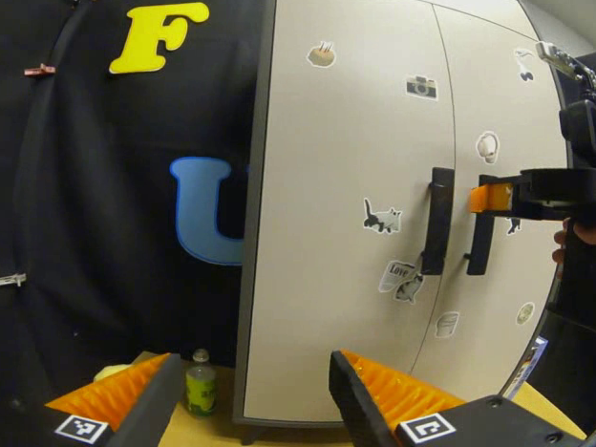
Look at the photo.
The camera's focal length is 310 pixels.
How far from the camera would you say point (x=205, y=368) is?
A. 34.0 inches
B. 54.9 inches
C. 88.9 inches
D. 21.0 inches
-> D
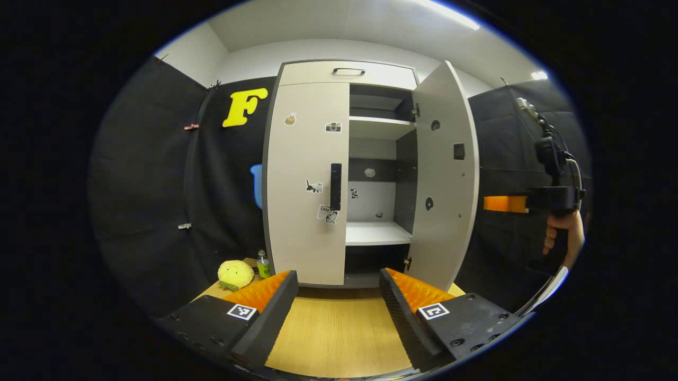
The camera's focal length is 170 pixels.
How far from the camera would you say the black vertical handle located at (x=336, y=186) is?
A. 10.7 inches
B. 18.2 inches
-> B
